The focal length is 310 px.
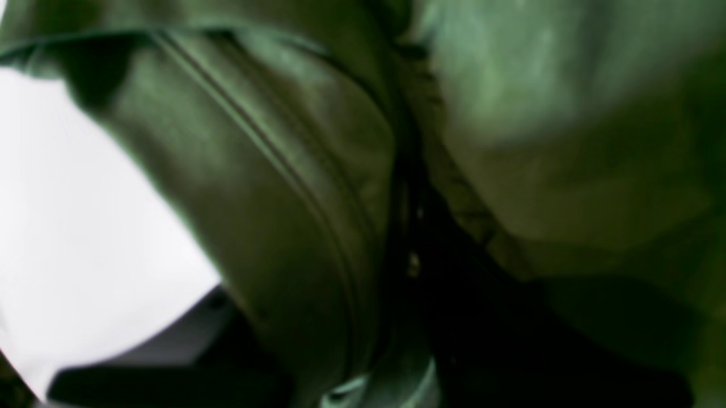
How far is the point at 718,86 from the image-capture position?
68 mm
